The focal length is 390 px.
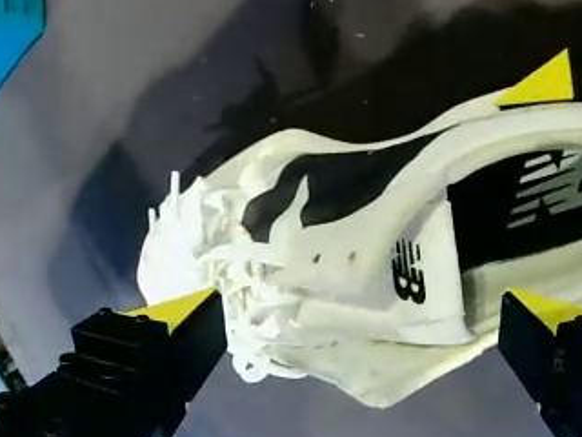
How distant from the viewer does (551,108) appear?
0.335 ft

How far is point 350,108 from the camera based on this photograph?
0.197 meters

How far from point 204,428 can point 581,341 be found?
1.323 ft

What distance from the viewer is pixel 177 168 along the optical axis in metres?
0.258

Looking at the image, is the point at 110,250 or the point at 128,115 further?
the point at 110,250

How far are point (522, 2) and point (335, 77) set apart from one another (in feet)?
0.355

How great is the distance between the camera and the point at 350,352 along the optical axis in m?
0.129

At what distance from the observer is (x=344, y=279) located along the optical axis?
118 millimetres

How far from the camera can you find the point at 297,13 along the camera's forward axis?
0.626 ft

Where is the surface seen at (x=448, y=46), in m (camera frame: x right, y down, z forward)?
(0.077, -0.085, 0.166)

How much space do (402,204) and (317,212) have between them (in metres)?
0.039

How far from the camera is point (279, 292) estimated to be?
14.5 centimetres

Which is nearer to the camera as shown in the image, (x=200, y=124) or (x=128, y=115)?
(x=200, y=124)

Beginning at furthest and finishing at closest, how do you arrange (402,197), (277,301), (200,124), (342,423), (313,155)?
1. (342,423)
2. (200,124)
3. (313,155)
4. (277,301)
5. (402,197)

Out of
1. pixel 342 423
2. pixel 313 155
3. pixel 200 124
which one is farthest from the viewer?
pixel 342 423

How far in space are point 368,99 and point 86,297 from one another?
35.4 cm

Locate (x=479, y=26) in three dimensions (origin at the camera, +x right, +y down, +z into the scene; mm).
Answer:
(92, -94, 156)

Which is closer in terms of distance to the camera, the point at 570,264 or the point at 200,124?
the point at 570,264

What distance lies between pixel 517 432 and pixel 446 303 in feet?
0.748

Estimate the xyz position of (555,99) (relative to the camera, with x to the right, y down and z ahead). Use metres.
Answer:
(0.100, -0.043, 0.116)

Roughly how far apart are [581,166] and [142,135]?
0.885 ft

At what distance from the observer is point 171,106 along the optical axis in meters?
0.244

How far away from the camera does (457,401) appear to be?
237 mm
